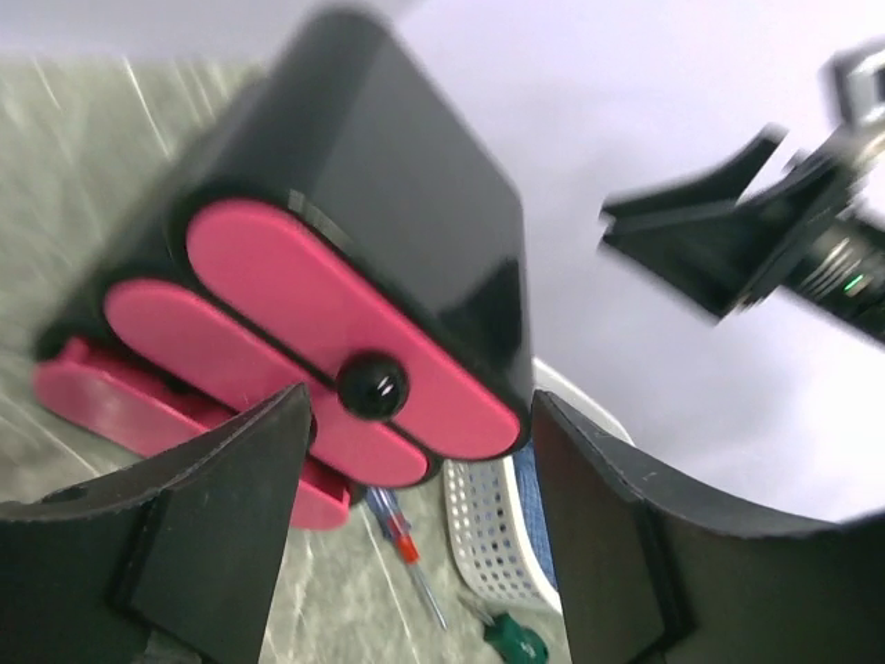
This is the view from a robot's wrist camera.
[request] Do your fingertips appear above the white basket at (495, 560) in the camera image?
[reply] yes
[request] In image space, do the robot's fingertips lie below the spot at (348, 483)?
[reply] no
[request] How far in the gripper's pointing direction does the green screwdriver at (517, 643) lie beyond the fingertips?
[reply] roughly 0.6 cm
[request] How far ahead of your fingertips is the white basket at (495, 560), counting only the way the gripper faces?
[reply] roughly 5.1 cm
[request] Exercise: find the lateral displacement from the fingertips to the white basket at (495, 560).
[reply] right 4.8 cm
